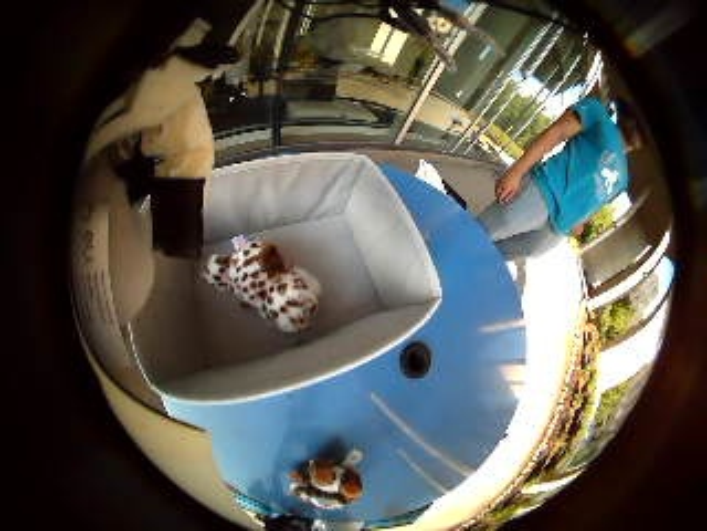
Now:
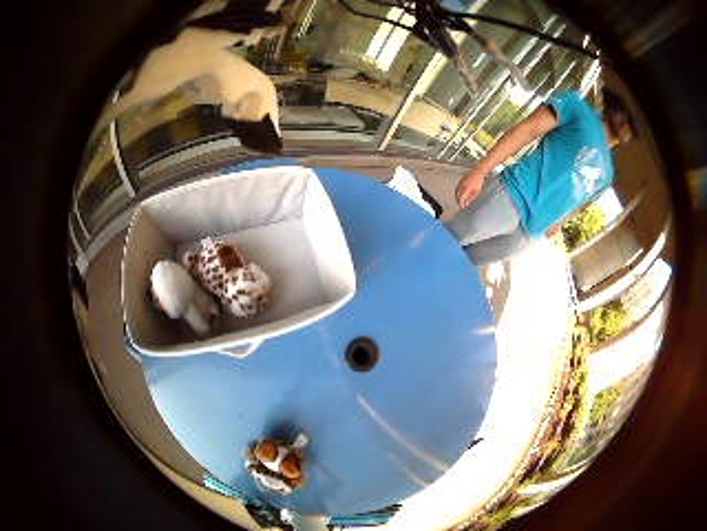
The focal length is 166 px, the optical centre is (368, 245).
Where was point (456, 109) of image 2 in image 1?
[467, 104]
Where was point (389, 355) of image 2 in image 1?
[441, 359]
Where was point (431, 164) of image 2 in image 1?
[445, 158]
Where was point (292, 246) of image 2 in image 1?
[337, 245]
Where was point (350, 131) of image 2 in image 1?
[365, 126]
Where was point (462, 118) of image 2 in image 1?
[474, 113]
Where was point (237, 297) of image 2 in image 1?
[286, 309]
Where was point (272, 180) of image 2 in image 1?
[322, 166]
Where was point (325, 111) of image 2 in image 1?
[339, 106]
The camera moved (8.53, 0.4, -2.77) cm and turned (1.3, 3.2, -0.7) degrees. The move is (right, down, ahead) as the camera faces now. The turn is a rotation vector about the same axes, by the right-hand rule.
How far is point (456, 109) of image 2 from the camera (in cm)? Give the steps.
Match in image 1: (467, 104)
Lens distortion: too large to triangulate
Depth by eye ≈ 186.9 cm
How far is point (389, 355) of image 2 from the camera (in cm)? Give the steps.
Match in image 1: (441, 359)
Lens distortion: too large to triangulate
Depth by eye ≈ 32.0 cm
